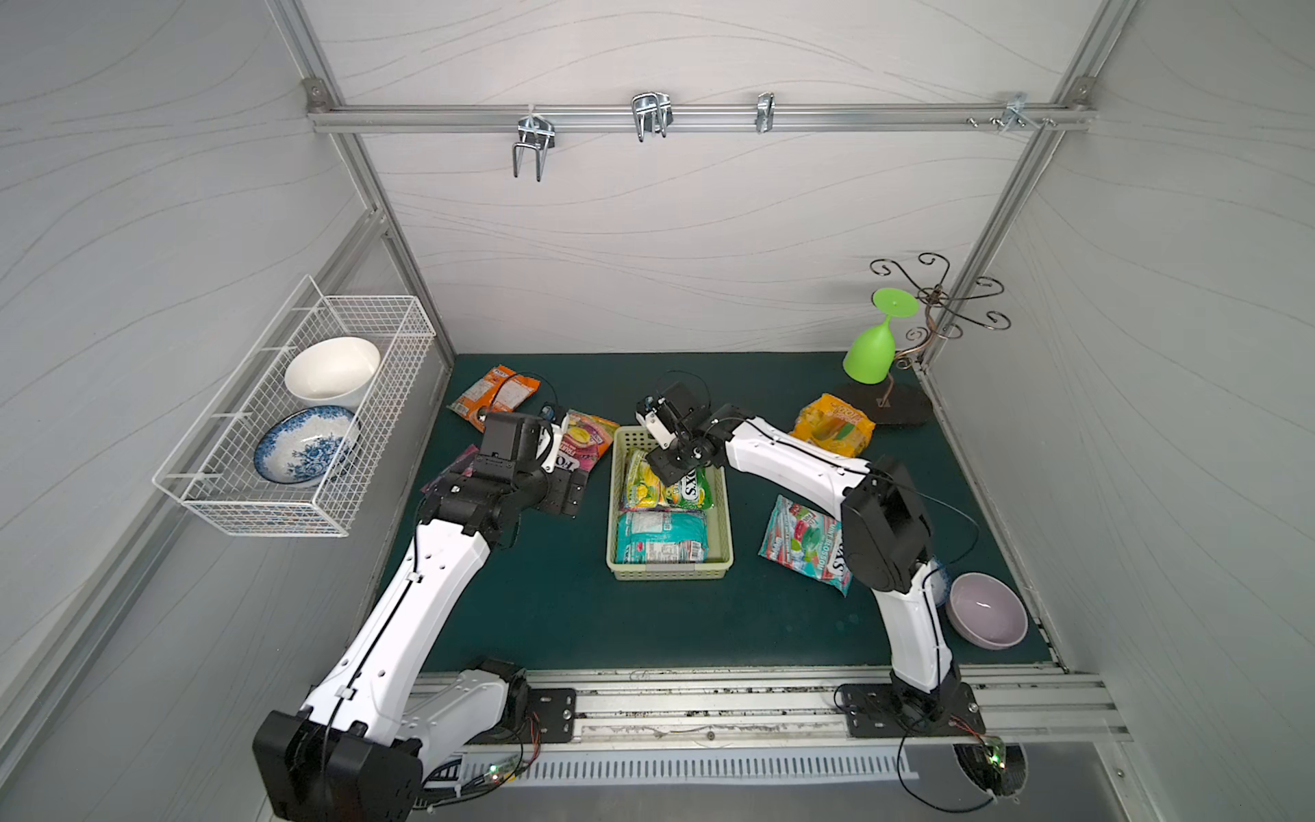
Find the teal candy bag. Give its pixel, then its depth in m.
(641, 536), 0.906 m
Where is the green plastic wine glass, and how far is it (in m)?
(870, 358), 0.926 m
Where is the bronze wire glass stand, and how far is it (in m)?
(885, 402), 1.134 m
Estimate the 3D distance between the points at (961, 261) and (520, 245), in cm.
94.4
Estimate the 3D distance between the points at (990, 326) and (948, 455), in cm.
34.8
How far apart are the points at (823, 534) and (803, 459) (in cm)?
9.0
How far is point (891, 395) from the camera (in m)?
1.114
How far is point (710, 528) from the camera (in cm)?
95.6
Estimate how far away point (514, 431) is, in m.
0.570
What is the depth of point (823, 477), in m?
0.572
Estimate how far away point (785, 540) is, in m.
0.914
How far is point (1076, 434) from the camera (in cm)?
82.4
